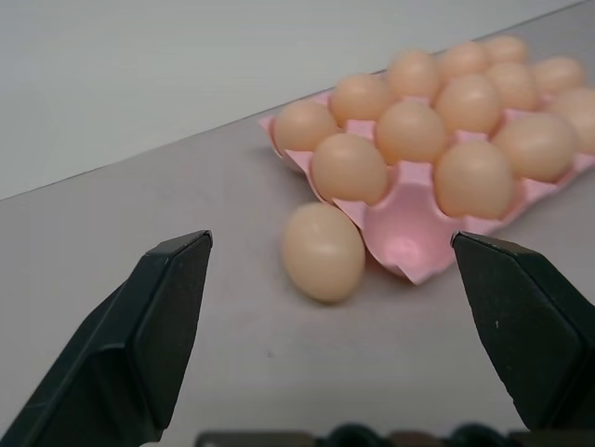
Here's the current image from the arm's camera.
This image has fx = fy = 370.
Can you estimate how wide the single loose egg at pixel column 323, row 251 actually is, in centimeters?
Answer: Roughly 4.5 centimeters
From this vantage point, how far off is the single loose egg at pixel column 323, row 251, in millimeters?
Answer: Roughly 163 millimeters
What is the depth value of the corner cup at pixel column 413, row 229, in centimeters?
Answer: Roughly 19.4 centimeters
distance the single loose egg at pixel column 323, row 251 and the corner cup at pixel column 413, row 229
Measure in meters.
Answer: Roughly 0.060 meters
